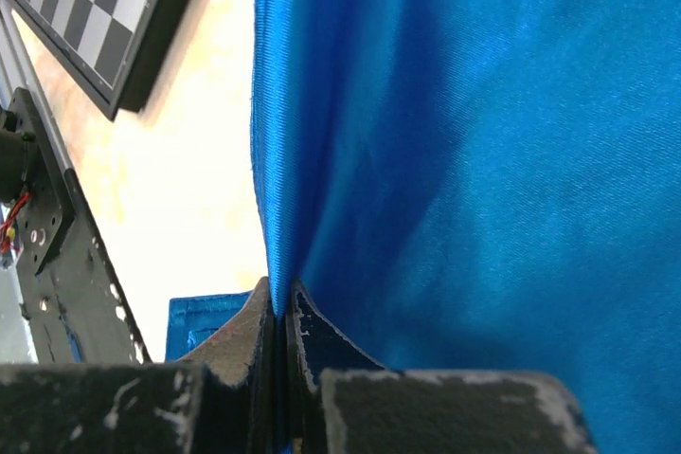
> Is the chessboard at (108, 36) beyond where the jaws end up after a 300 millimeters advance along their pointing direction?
No
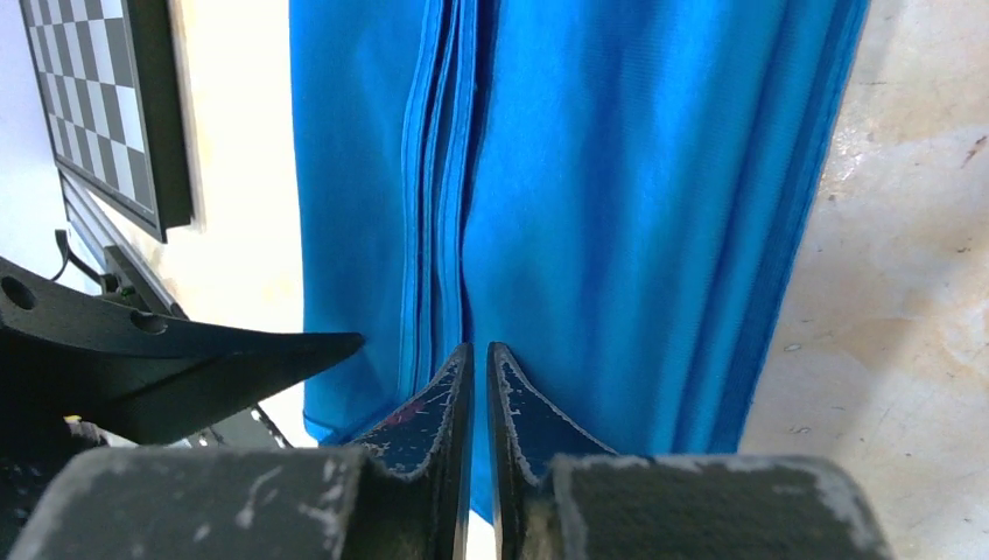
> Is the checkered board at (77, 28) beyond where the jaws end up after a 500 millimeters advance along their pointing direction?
No
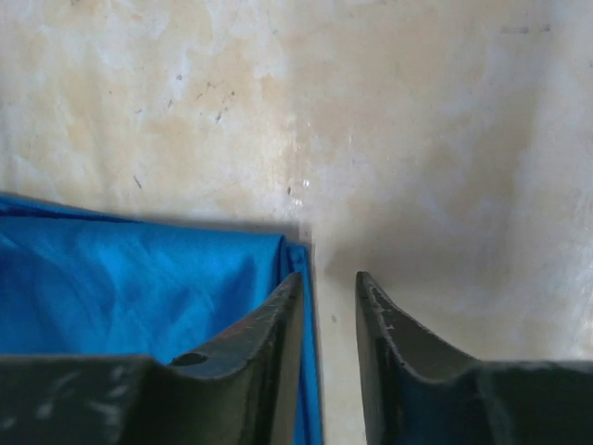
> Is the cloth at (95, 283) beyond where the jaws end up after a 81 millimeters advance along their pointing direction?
No
